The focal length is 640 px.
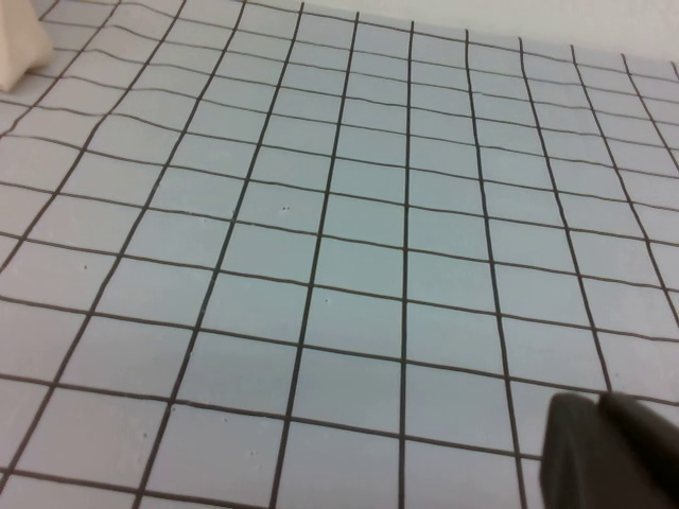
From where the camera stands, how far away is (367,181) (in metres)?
0.406

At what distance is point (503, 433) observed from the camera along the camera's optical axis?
0.285 m

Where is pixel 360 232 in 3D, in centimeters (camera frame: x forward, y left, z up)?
(36.9, -1.3, 2.0)

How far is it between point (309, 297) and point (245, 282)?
3.3 centimetres

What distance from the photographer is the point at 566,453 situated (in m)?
0.104

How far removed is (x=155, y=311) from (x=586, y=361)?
0.212m

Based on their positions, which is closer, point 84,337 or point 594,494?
point 594,494

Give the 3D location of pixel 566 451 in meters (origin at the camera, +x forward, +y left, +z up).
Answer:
(0.104, -0.037, -0.029)

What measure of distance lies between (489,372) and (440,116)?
0.781 feet

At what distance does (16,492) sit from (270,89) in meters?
0.324

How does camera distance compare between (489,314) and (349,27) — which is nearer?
(489,314)

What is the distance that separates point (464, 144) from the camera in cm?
45.6

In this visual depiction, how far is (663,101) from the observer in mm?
546

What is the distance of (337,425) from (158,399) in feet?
0.251

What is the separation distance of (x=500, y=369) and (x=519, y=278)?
0.229 ft

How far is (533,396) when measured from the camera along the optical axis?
0.991 ft

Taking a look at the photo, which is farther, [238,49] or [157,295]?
[238,49]

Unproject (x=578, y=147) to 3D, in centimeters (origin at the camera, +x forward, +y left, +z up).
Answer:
(47.4, -17.6, 8.8)

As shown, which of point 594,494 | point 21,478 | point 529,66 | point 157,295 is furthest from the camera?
point 529,66

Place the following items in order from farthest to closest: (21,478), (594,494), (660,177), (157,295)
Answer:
1. (660,177)
2. (157,295)
3. (21,478)
4. (594,494)

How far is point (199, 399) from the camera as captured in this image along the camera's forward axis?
0.903ft

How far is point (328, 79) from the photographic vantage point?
49.6 cm

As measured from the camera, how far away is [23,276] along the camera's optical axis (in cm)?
31.2
